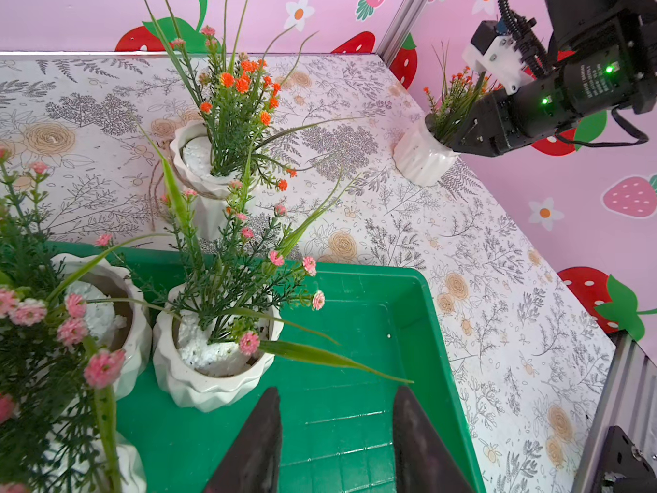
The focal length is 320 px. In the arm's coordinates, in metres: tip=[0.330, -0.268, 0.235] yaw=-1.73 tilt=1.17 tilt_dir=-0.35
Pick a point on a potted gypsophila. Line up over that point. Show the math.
Potted gypsophila: pixel (219, 344)
Where the gripper would land: (229, 453)
Gap right in the picture ≈ -0.028 m
Gap up in the picture ≈ 0.056 m
Picture right, in the arm's axes = (cos(yaw), sin(yaw)) = (cos(-1.73), sin(-1.73)) = (-0.159, -0.987)
Picture up, in the arm's axes = (-sin(yaw), cos(yaw)) = (0.987, -0.159)
Move = gap right · picture right + gap up · picture up = -0.028 · (-0.159, -0.987) + 0.056 · (0.987, -0.159) = (0.060, 0.019) m
Goal = tip + move = (0.330, -0.268) + (0.060, 0.019) = (0.390, -0.249) m
Distance to move = √(0.060² + 0.019²) = 0.063 m
Lined up before the move (within 0.02 m)? 0.063 ≥ 0.02, so no
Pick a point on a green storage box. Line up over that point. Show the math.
Green storage box: pixel (376, 316)
Where the gripper would land: (229, 453)
Gap right in the picture ≈ 0.136 m
Gap up in the picture ≈ 0.121 m
Picture right, in the arm's axes = (cos(yaw), sin(yaw)) = (cos(-1.73), sin(-1.73)) = (-0.159, -0.987)
Picture up, in the arm's axes = (-sin(yaw), cos(yaw)) = (0.987, -0.159)
Move = gap right · picture right + gap up · picture up = 0.136 · (-0.159, -0.987) + 0.121 · (0.987, -0.159) = (0.098, -0.153) m
Goal = tip + move = (0.330, -0.268) + (0.098, -0.153) = (0.428, -0.421) m
Distance to move = √(0.098² + (-0.153)²) = 0.182 m
Lined up before the move (within 0.02 m)? 0.182 ≥ 0.02, so no
